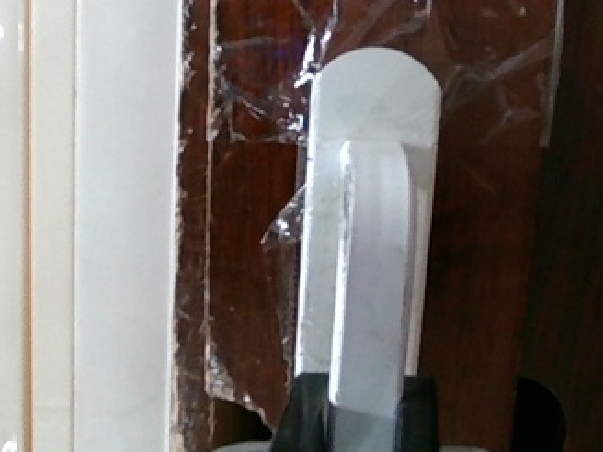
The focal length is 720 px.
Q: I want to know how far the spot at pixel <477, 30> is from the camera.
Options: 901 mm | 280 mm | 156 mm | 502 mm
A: 156 mm
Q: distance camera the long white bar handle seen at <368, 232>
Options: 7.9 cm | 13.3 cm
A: 13.3 cm
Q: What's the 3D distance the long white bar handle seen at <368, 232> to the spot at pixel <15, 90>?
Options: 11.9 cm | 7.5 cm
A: 11.9 cm
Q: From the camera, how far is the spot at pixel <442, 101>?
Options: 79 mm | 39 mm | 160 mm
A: 160 mm
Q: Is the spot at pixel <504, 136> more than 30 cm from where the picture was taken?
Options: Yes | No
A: No
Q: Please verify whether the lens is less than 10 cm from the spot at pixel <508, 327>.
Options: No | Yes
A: No
